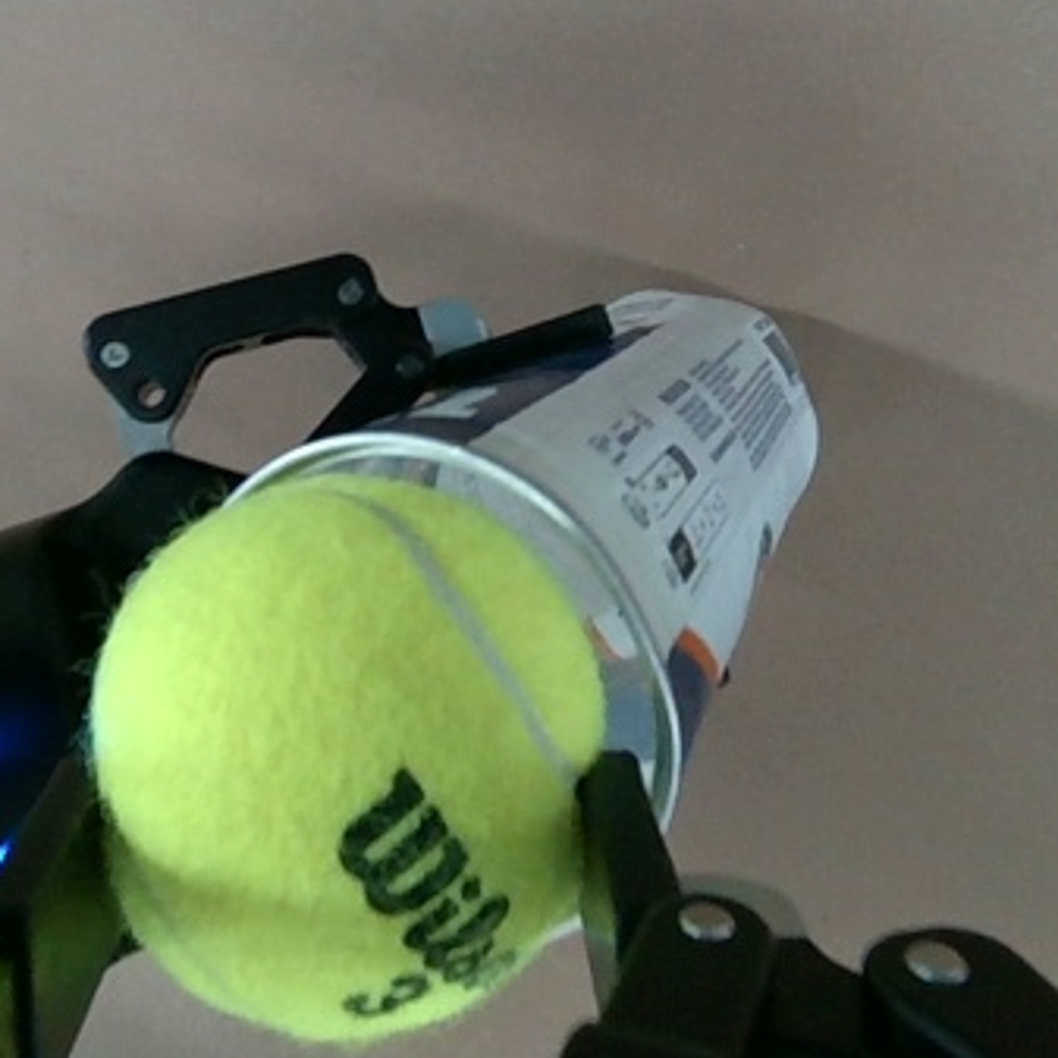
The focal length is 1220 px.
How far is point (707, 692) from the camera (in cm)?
17.6
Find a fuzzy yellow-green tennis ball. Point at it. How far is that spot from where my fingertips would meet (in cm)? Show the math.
Where the fingertips would meet: at (347, 805), depth: about 16.4 cm
Fuzzy yellow-green tennis ball: at (346, 726), depth: about 12.2 cm
Forward = object depth - fingertip depth = 12.2 - 16.4 = -4.2 cm
Right of the fingertips: about 0.3 cm
Down from the fingertips: about -2.3 cm
Straight-line distance = sqrt(forward^2 + right^2 + down^2) = sqrt((-4.2)^2 + 0.3^2 + (-2.3)^2) = 4.8 cm
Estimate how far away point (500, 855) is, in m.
0.125
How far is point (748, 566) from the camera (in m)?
0.220
